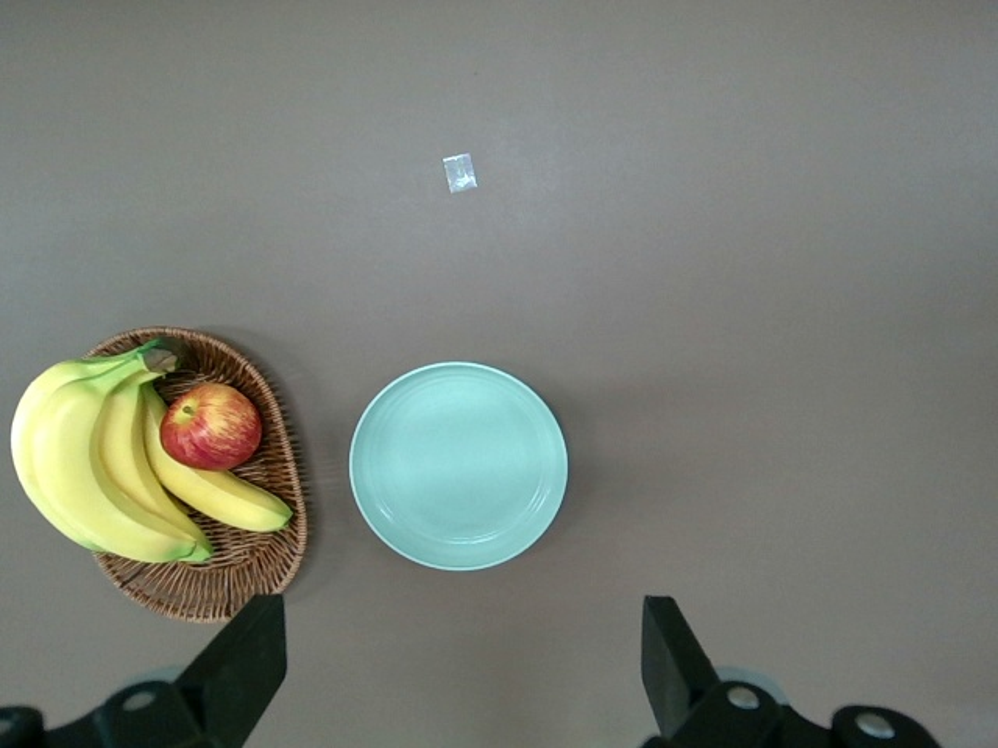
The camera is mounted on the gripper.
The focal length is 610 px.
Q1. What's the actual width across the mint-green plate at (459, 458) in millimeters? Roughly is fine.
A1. 198 millimeters or so.

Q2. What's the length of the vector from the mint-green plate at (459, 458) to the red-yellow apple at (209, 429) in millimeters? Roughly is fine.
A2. Around 217 millimeters, point to point.

